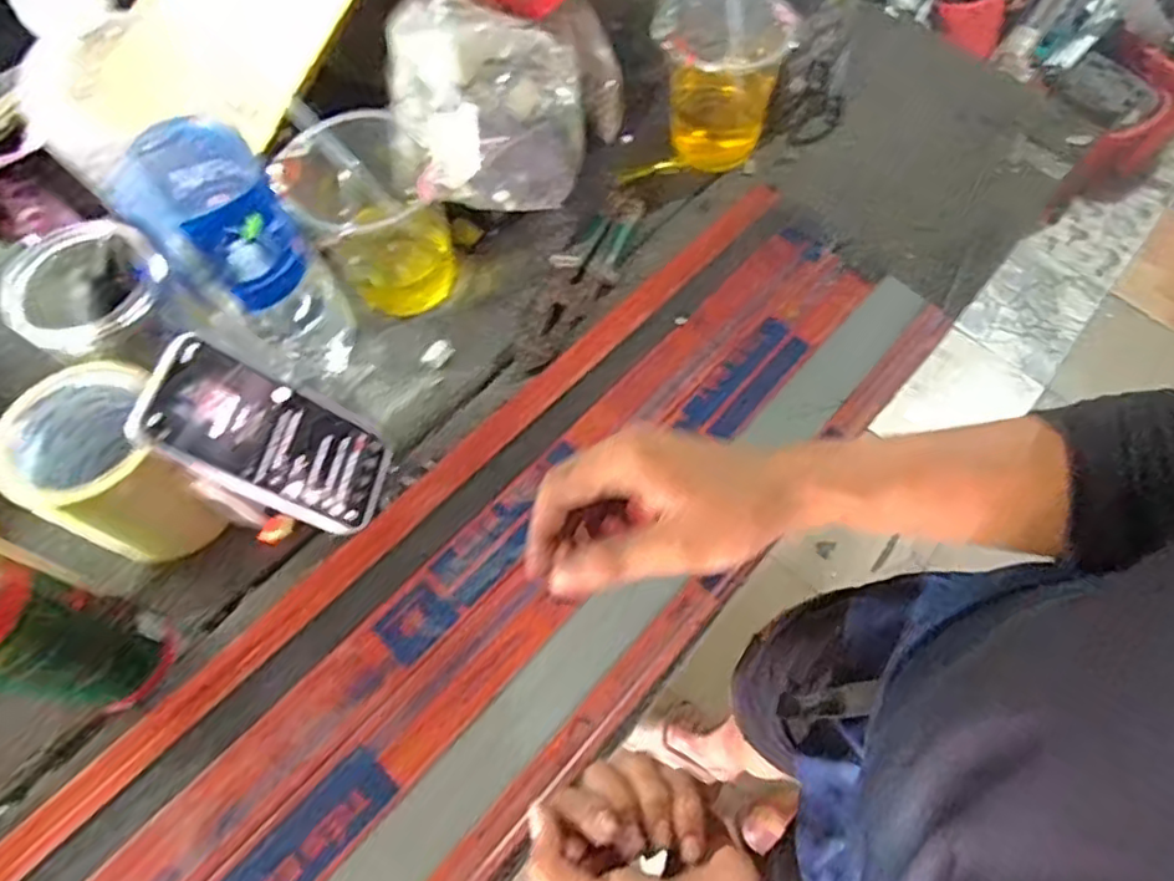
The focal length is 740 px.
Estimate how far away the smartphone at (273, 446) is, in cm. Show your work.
Edges: (147, 382), (380, 499)
Physical size across the line of sight ≈ 17.7 cm
Size in pixels = √((380 - 147)² + (499 - 382)²) = 261 px
Depth = focal length · physical size / size in pixels = 740 · 17.7 / 261 = 50.2 cm
